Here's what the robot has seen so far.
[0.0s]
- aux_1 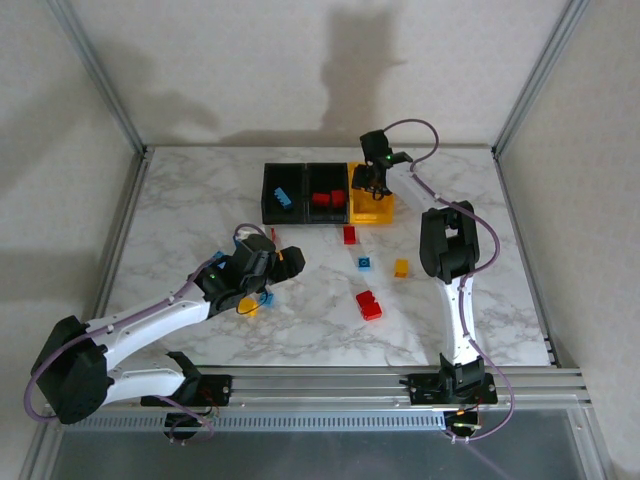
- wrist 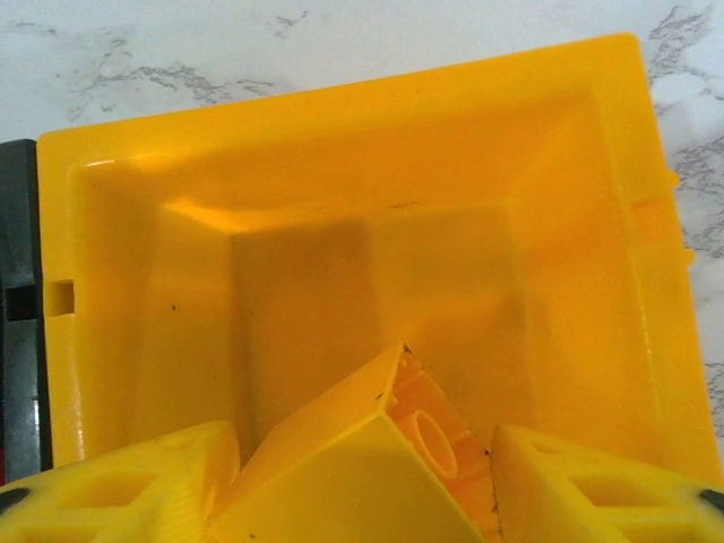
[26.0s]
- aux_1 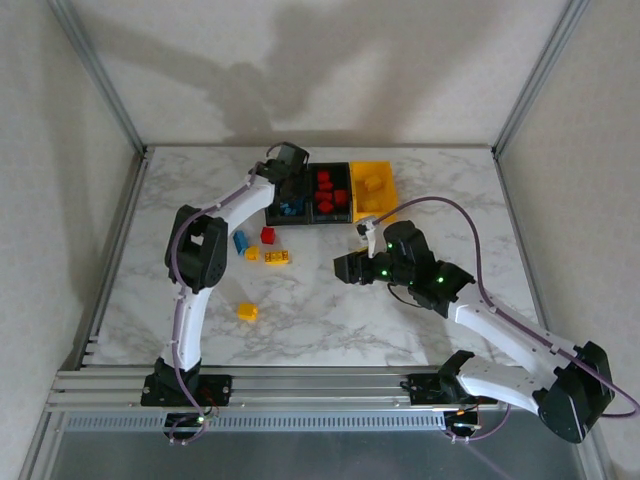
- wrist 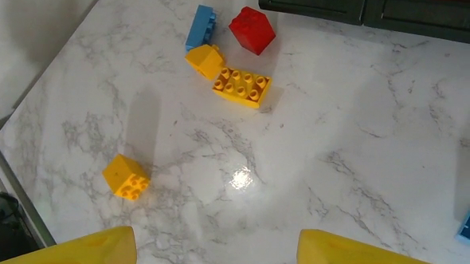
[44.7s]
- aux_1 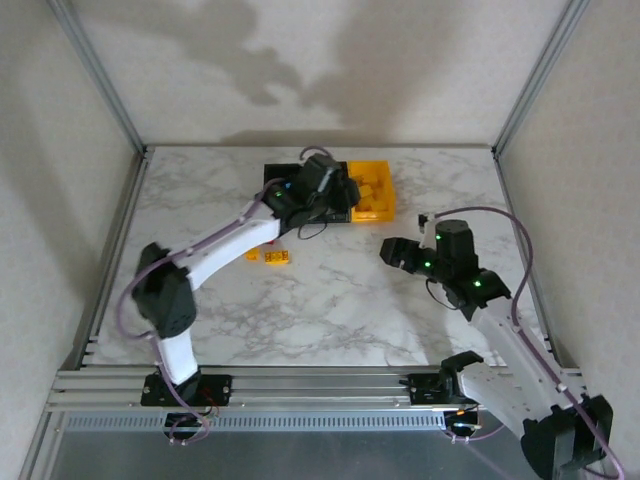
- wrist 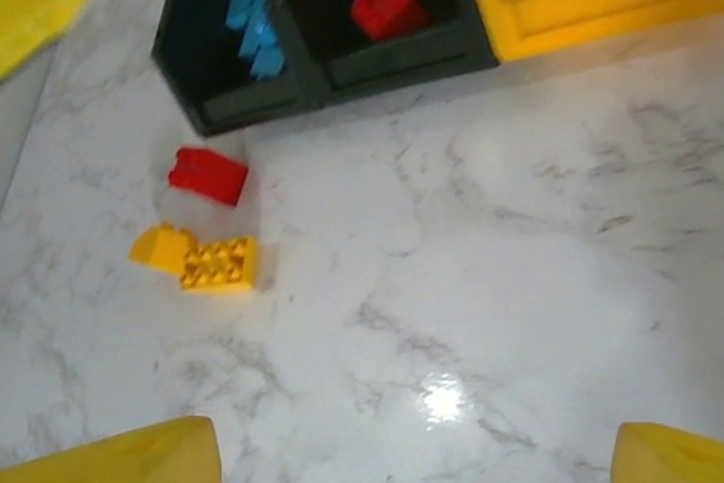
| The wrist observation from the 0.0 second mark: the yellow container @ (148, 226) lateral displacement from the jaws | left 5.4cm |
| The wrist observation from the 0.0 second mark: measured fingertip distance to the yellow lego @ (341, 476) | 2.3cm |
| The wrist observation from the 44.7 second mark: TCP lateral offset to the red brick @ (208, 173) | left 14.4cm |
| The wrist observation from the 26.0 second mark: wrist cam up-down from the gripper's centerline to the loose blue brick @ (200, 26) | up 1.8cm |
